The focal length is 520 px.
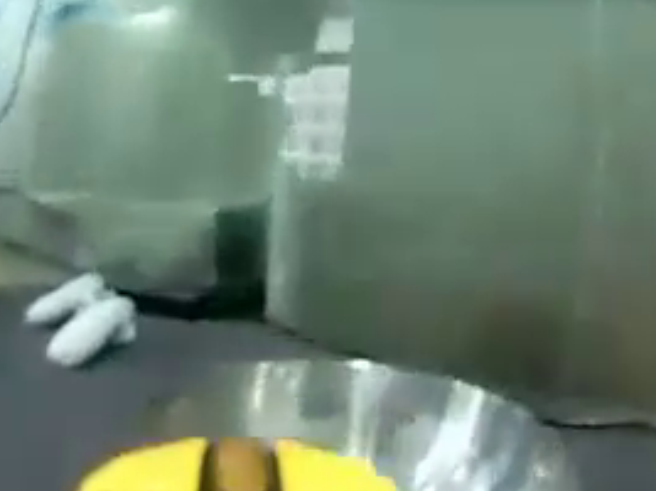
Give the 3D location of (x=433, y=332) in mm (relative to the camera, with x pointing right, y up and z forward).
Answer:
(128, -104, 606)

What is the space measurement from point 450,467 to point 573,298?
34.1 cm

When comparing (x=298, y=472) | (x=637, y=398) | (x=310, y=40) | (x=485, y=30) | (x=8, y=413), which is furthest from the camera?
(x=310, y=40)

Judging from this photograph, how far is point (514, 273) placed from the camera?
547 millimetres

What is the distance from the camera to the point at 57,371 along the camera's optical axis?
0.425 m

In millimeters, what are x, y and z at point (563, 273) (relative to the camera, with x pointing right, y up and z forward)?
(255, -33, 516)

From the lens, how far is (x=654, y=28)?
0.429 meters

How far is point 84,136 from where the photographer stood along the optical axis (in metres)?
0.948

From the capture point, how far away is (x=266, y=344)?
1.926 ft

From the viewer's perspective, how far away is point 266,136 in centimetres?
71.4

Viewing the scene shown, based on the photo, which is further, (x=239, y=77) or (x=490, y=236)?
(x=239, y=77)

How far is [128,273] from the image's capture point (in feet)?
2.950

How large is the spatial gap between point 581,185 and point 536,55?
0.147 meters

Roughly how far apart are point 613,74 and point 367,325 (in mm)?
420

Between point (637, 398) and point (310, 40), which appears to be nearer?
point (637, 398)

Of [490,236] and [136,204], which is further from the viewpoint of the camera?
[136,204]

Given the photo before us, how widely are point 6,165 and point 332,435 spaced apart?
126.9 cm

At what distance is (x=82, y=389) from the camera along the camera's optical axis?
1.323 feet

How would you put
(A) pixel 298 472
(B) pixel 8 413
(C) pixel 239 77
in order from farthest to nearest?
(C) pixel 239 77 > (B) pixel 8 413 > (A) pixel 298 472

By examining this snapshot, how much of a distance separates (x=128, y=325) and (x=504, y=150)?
0.451m

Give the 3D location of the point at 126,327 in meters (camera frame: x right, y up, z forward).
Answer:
(-0.213, -0.092, 0.521)

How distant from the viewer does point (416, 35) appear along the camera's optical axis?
0.579 m

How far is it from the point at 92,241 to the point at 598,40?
92.8cm
